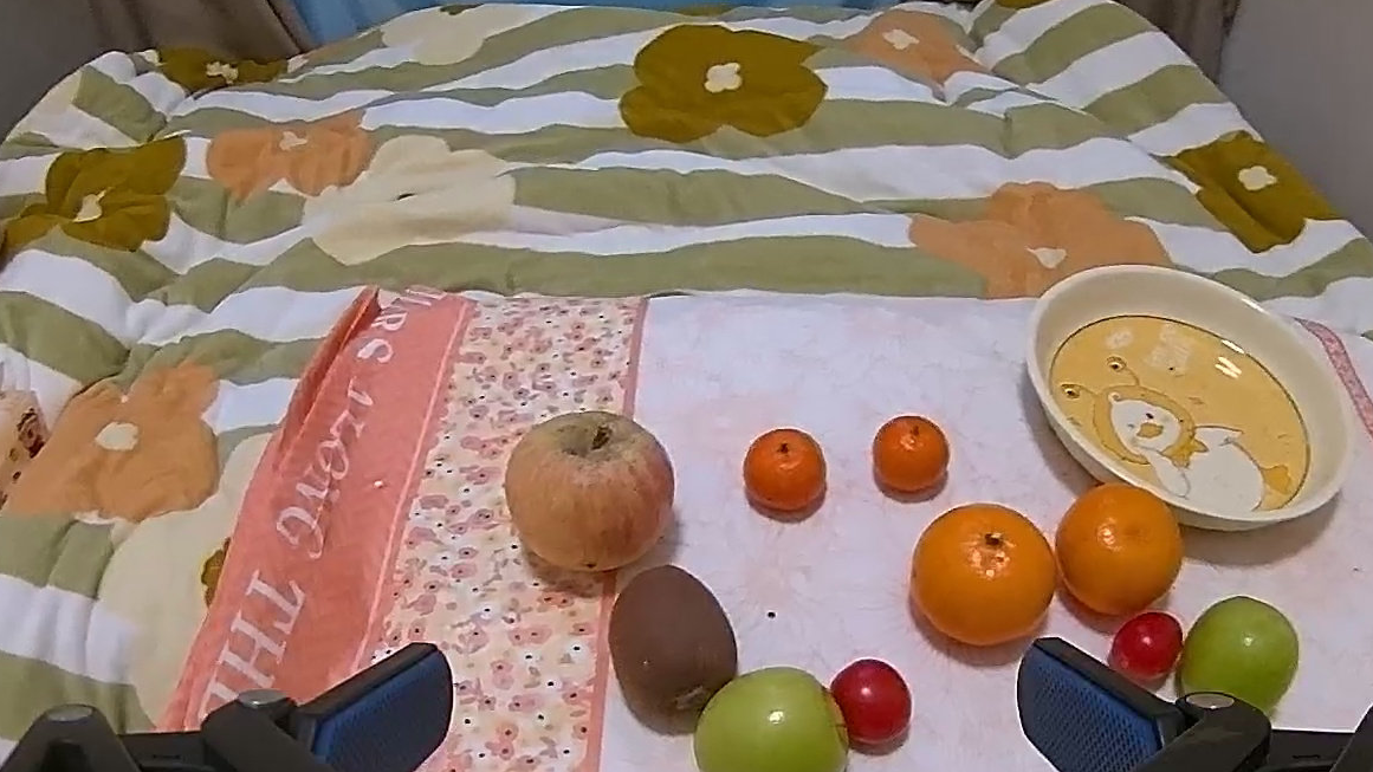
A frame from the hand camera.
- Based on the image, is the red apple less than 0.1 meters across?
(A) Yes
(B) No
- (A) Yes
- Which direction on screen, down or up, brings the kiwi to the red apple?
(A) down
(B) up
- (B) up
